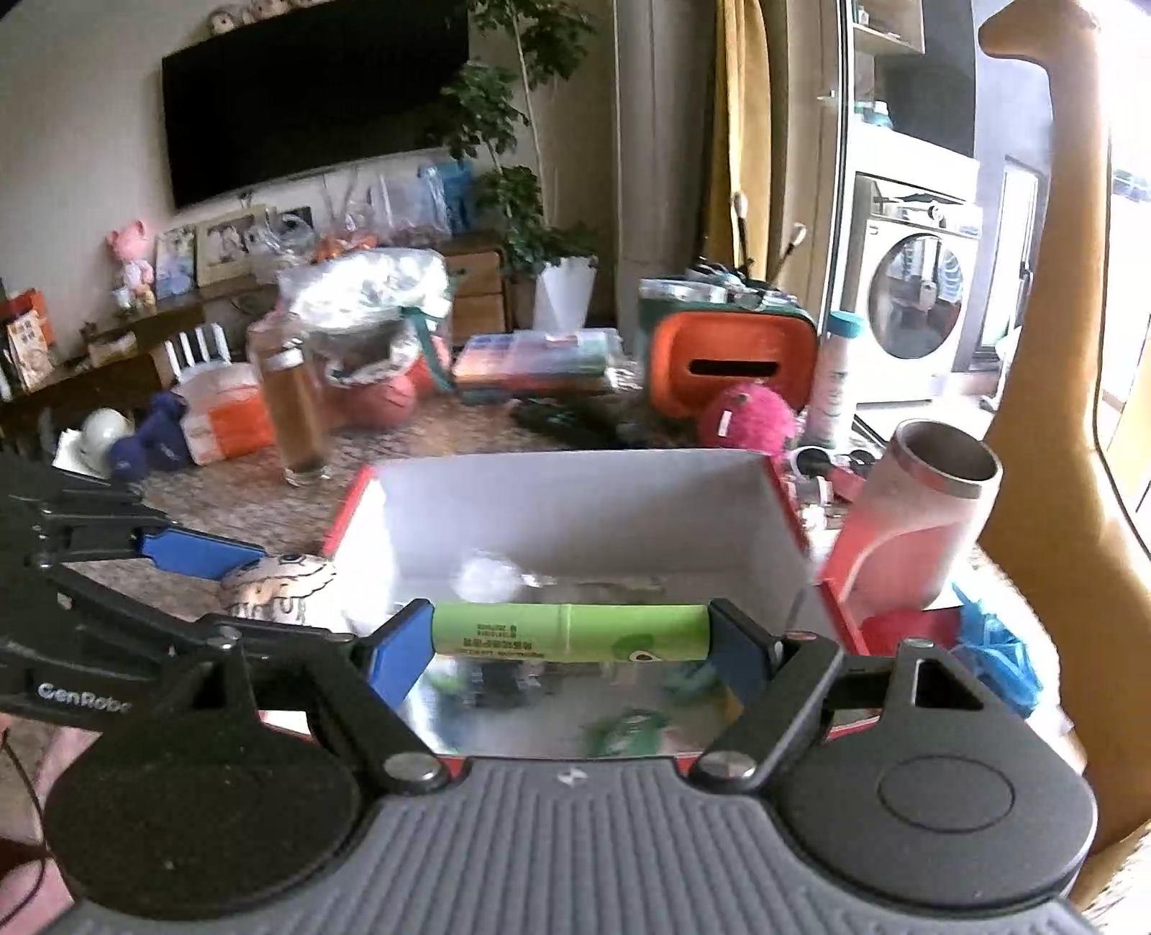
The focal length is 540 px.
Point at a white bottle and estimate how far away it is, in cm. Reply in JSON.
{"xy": [833, 397], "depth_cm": 51.9}
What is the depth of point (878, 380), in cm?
176.3
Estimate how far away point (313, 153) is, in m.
1.58
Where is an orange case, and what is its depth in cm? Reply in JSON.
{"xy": [701, 352], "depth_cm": 55.2}
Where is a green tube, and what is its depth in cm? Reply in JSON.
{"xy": [493, 631], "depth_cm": 13.9}
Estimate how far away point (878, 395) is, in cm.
180.3
